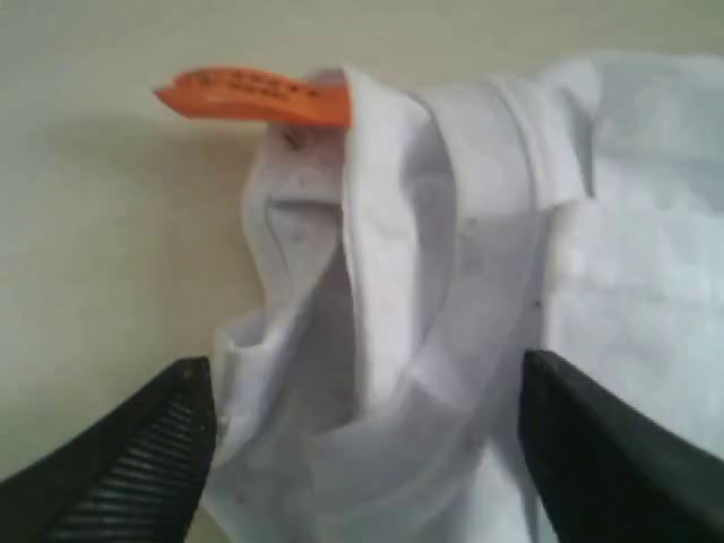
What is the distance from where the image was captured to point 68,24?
0.585 ft

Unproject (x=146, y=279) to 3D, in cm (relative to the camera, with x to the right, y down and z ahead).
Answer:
(-6.1, 1.0, 16.1)

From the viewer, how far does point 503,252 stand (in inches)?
5.34

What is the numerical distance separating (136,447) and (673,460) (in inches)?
2.97

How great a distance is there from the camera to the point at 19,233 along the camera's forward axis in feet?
0.533

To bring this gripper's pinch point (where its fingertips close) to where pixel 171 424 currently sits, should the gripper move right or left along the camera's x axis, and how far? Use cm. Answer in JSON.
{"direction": "left", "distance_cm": 3.4}

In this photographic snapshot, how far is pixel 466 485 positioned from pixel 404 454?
1.5cm

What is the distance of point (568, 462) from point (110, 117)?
155mm

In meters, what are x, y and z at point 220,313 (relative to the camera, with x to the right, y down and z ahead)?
(-0.040, 0.019, 0.159)

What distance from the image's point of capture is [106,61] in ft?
0.576

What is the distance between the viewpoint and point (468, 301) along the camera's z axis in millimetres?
135

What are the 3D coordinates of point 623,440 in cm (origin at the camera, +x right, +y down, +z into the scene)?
(3.8, 2.8, 8.1)

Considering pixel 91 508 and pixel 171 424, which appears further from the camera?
pixel 171 424

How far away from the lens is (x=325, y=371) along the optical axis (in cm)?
14.4

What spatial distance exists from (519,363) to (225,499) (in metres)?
0.079

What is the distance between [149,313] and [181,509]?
7.0cm

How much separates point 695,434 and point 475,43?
0.127 metres

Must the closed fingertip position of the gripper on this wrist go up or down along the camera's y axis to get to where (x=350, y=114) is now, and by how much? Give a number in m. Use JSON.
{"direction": "up", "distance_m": 0.064}

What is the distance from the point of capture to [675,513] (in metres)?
0.065

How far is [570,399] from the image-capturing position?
0.095m

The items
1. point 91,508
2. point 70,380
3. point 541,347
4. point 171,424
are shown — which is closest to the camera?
point 91,508

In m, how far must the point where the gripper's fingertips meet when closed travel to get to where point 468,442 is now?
0.025

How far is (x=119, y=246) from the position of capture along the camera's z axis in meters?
0.162

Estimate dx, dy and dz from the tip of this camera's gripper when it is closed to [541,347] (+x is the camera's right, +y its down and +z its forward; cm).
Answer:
(4.0, -0.9, 0.8)

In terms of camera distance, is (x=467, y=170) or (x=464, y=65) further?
(x=464, y=65)

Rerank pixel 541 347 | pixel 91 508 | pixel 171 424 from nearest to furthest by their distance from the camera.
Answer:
1. pixel 91 508
2. pixel 171 424
3. pixel 541 347

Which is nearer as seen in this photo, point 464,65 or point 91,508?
point 91,508
